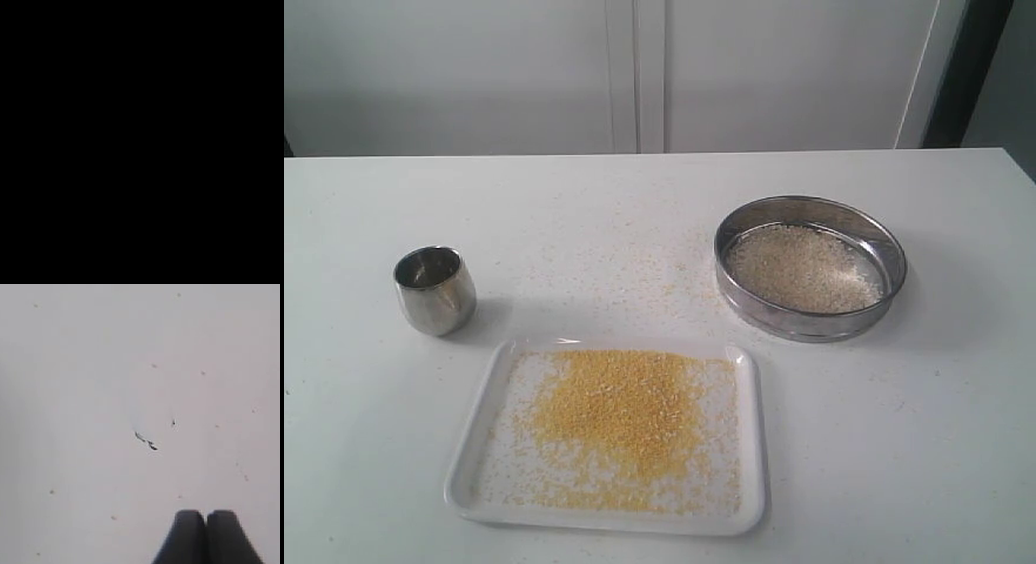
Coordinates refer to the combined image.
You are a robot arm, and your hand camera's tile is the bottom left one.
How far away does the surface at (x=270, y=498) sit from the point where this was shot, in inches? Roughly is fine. 10 inches
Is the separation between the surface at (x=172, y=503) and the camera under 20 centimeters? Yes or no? no
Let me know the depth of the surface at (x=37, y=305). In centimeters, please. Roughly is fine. 30 centimeters
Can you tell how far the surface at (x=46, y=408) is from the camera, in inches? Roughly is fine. 11 inches
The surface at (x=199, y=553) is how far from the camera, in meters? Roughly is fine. 0.09 meters
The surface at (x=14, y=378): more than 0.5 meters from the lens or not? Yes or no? no
